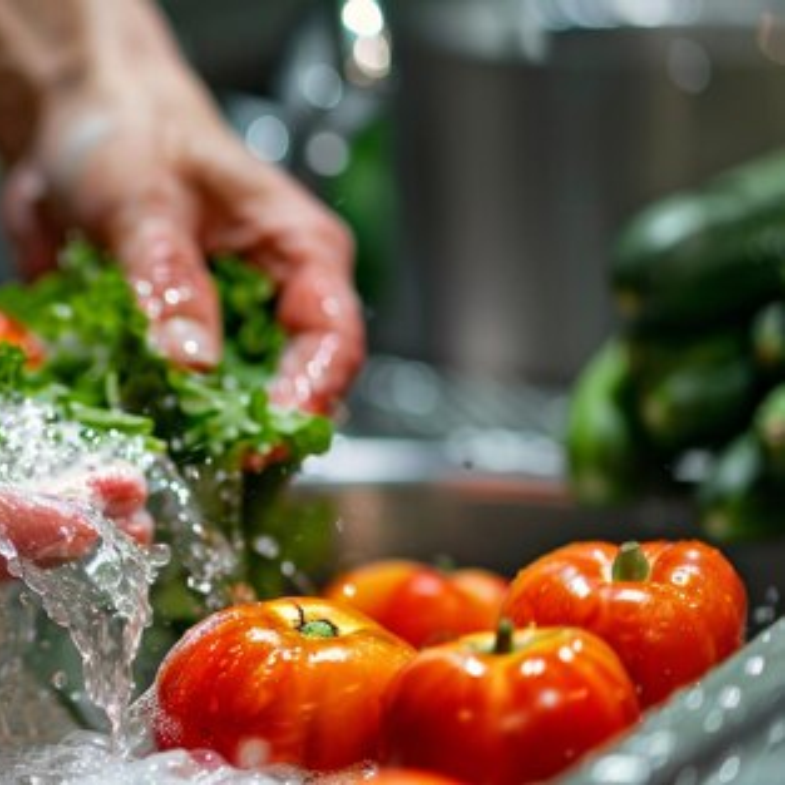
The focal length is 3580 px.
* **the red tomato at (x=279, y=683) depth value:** 0.97 m
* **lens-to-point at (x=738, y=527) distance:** 1.27 m
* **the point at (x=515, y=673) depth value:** 0.92 m
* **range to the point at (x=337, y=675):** 0.97 m
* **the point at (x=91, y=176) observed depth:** 1.26 m
